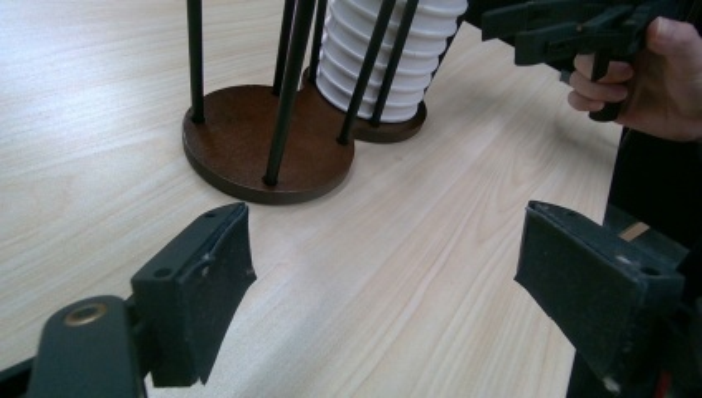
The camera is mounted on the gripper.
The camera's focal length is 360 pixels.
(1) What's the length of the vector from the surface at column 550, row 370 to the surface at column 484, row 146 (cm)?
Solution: 18.8
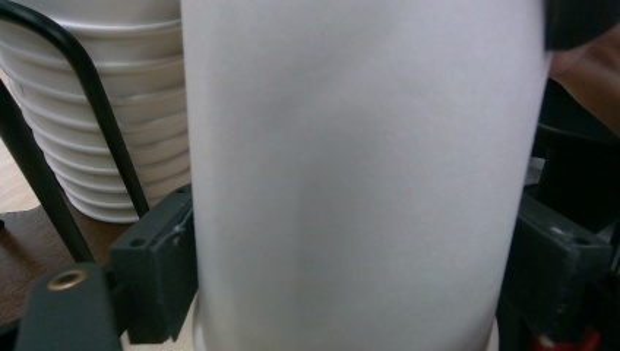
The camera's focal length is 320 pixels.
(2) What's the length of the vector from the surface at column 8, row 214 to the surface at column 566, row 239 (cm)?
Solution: 24.2
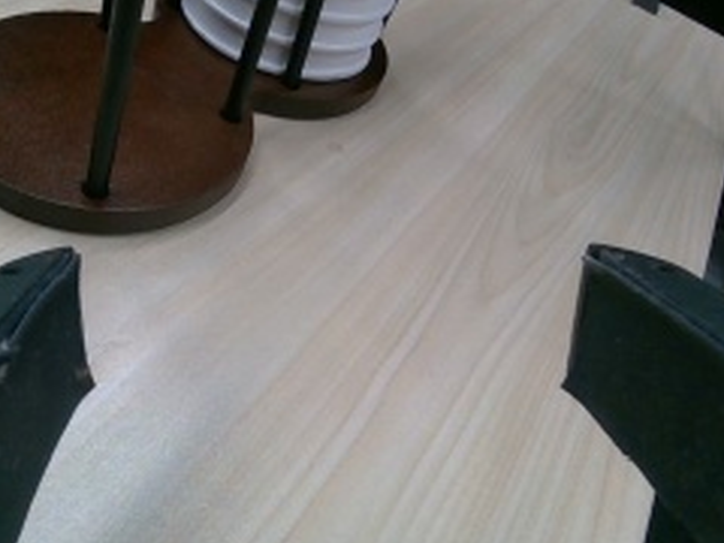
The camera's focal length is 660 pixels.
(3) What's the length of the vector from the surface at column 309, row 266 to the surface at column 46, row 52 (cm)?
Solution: 12.0
